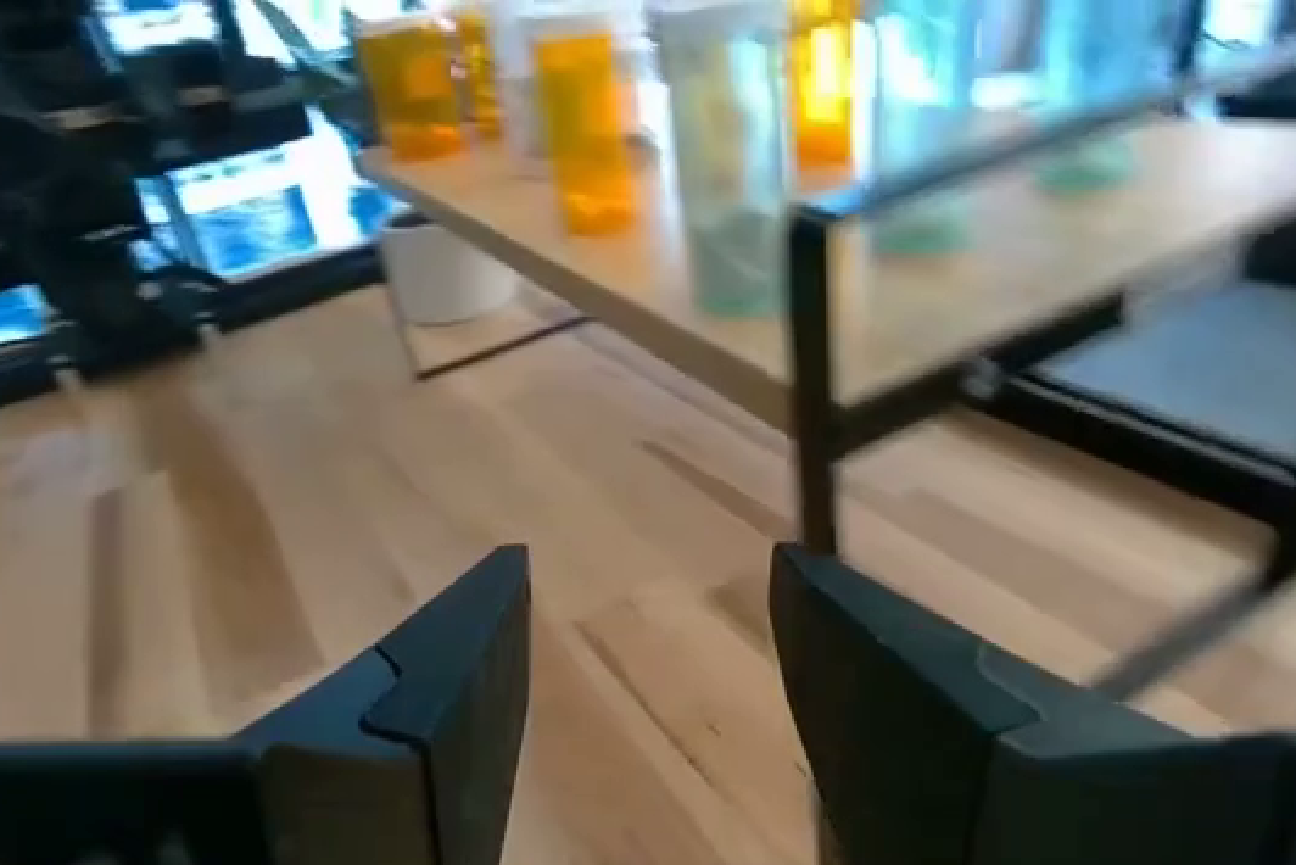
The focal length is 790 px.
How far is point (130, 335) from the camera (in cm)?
62.8
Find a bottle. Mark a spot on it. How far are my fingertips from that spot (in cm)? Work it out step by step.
Where the fingertips would meet: at (663, 573), depth ≈ 10.9 cm
Bottle: at (722, 37), depth ≈ 16.3 cm
Forward = object depth - fingertip depth = 16.3 - 10.9 = 5.4 cm
Right of the fingertips ≈ 1.8 cm
Down from the fingertips ≈ -10.2 cm
Total distance = √(forward² + right² + down²) = √(5.4² + 1.8² + (-10.2)²) = 11.7 cm
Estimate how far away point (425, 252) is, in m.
0.575
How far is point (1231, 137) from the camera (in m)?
0.225
